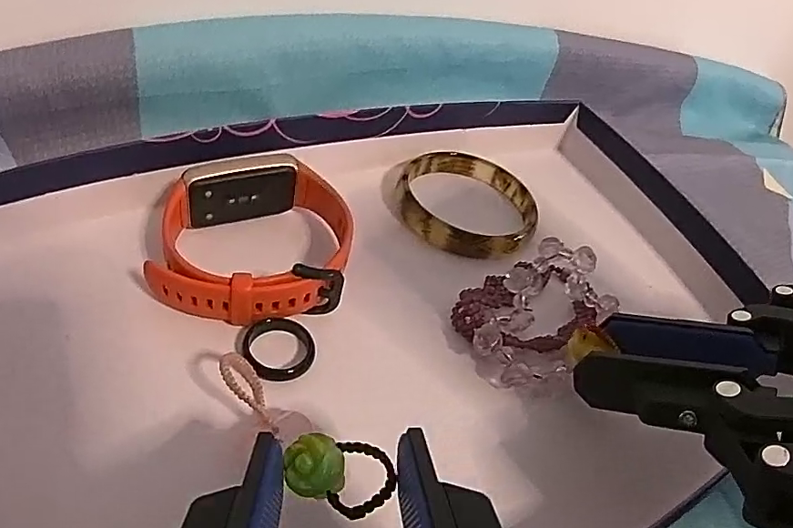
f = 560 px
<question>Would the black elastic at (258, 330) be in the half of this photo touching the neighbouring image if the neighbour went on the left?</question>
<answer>Yes</answer>
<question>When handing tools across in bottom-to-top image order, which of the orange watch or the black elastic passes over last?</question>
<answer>The orange watch</answer>
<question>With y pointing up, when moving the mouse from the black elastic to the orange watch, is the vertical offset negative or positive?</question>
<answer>Positive</answer>
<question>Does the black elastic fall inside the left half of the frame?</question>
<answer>Yes</answer>
